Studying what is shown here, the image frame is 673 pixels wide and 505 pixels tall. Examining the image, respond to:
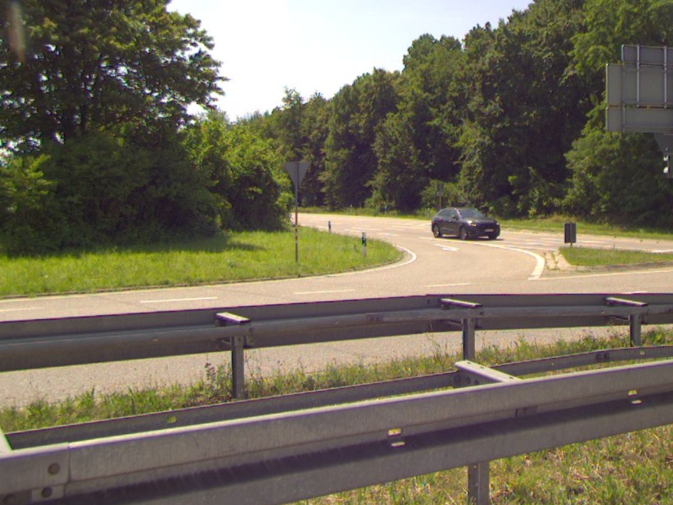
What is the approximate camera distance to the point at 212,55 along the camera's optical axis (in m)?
28.7

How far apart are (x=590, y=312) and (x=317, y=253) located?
52.6 feet

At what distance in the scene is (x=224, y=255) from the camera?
20.6 m

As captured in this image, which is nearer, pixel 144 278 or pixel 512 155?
pixel 144 278

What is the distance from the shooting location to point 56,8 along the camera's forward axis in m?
26.6

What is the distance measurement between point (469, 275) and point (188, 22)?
55.8ft

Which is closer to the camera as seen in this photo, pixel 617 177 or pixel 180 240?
pixel 180 240

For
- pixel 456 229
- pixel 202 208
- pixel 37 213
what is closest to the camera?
pixel 37 213

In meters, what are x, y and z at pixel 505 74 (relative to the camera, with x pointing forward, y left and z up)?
(64.49, -14.76, 14.91)

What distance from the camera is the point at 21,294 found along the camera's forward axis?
13.8 meters

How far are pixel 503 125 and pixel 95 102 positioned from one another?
145ft

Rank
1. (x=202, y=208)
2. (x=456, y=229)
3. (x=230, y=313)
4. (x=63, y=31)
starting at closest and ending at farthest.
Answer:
(x=230, y=313) → (x=63, y=31) → (x=202, y=208) → (x=456, y=229)

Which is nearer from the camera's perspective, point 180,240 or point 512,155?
point 180,240

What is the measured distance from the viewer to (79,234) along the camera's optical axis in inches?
855

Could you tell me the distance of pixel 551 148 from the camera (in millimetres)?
63944

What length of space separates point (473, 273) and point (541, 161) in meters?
50.5

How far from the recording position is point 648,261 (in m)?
20.5

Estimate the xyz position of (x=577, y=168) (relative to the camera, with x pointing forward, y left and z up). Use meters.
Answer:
(57.80, -18.72, 6.25)

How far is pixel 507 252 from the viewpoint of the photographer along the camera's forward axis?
2627cm

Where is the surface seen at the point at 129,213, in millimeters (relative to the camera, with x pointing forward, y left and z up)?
(24470, 6652, 1239)

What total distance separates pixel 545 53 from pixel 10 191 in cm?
5097

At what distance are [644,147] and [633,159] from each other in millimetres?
1213

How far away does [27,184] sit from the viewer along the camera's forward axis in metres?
20.8
